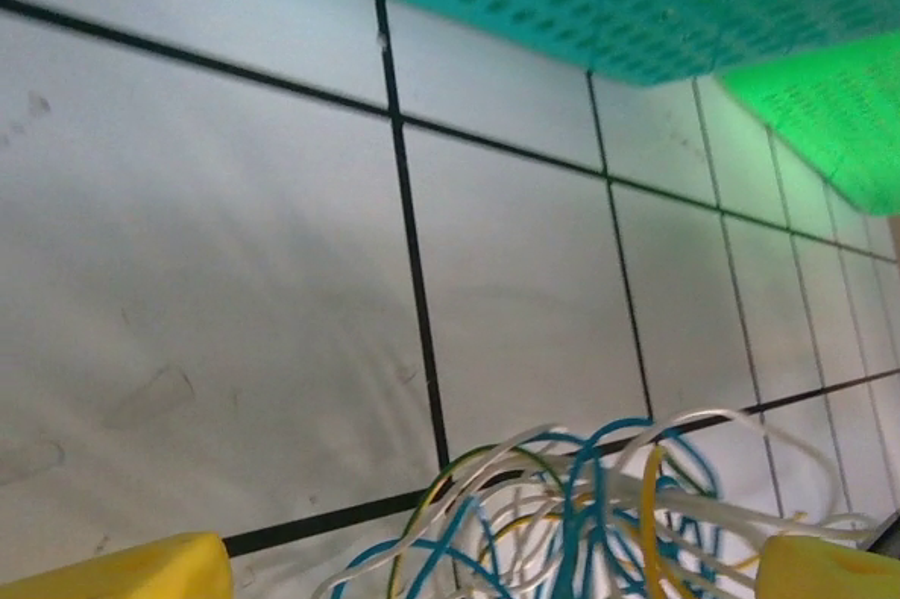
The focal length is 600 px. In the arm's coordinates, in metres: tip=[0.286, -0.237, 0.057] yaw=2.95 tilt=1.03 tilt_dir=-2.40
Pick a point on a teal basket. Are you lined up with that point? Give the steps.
Teal basket: at (632, 31)
Spot straight below the gripper: (332, 555)
Offset right in the image ≈ 0.068 m
Offset up in the image ≈ 0.157 m
Image right, in the arm's axes = (cos(yaw), sin(yaw)) = (cos(2.95), sin(2.95)) = (-0.982, 0.190)
Image up, in the arm's axes = (-sin(yaw), cos(yaw)) = (-0.190, -0.982)
Move = offset right · image right + offset up · image up = 0.068 · (-0.982, 0.190) + 0.157 · (-0.190, -0.982) = (-0.097, -0.141) m
Goal = tip + move = (0.286, -0.237) + (-0.097, -0.141) = (0.189, -0.378) m
Distance to move = √((-0.097)² + (-0.141)²) = 0.171 m
Lined up (within 0.02 m)? 0.171 ≥ 0.02, so no
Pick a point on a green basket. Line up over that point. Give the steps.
Green basket: at (874, 108)
Spot straight below the gripper: (332, 555)
Offset right in the image ≈ 0.268 m
Offset up in the image ≈ 0.222 m
Image right, in the arm's axes = (cos(yaw), sin(yaw)) = (cos(2.95), sin(2.95)) = (-0.982, 0.190)
Image up, in the arm's axes = (-sin(yaw), cos(yaw)) = (-0.190, -0.982)
Move = offset right · image right + offset up · image up = 0.268 · (-0.982, 0.190) + 0.222 · (-0.190, -0.982) = (-0.305, -0.167) m
Goal = tip + move = (0.286, -0.237) + (-0.305, -0.167) = (-0.019, -0.404) m
Distance to move = √((-0.305)² + (-0.167)²) = 0.348 m
Lined up to begin with (within 0.02 m)? 0.348 ≥ 0.02, so no
